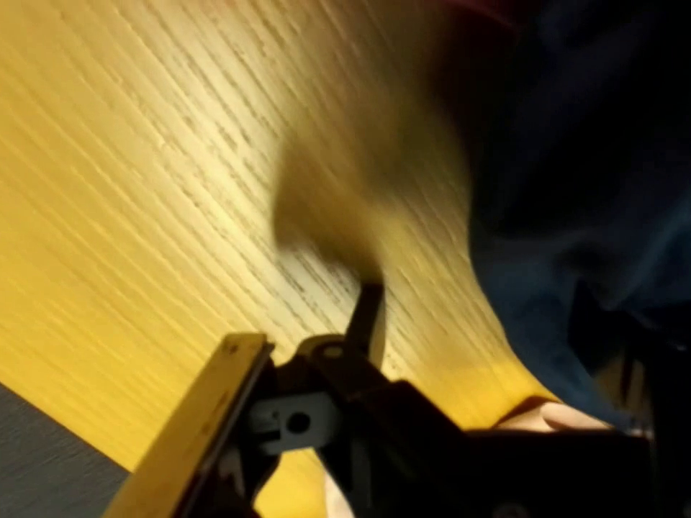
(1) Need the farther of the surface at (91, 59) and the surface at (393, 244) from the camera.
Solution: The surface at (393, 244) is further.
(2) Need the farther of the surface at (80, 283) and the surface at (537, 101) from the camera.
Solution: The surface at (80, 283) is further.
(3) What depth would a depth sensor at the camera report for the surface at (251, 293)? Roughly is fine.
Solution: Approximately 0.17 m.
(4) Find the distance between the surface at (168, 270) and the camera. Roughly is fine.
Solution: Somewhere near 0.16 m.
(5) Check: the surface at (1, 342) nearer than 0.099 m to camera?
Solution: No.
